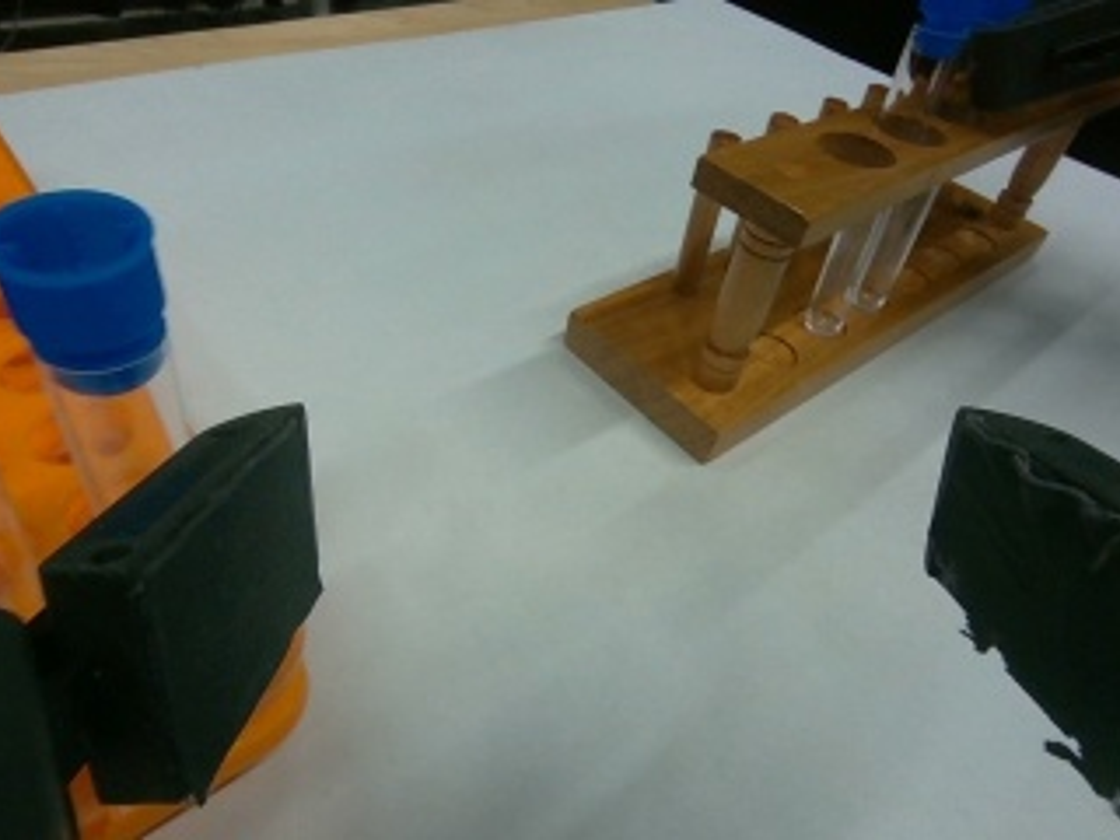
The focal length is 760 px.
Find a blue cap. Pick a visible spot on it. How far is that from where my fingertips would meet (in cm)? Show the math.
Where the fingertips would meet: at (618, 471), depth ≈ 11.4 cm
Blue cap: at (64, 239), depth ≈ 8.1 cm
Forward = object depth − fingertip depth = 8.1 − 11.4 = -3.3 cm
Right of the fingertips ≈ -6.2 cm
Down from the fingertips ≈ -2.7 cm
Distance = √(forward² + right² + down²) = √((-3.3)² + (-6.2)² + (-2.7)²) = 7.5 cm
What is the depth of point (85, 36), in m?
1.771
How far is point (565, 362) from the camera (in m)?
0.259
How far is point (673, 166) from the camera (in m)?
0.375
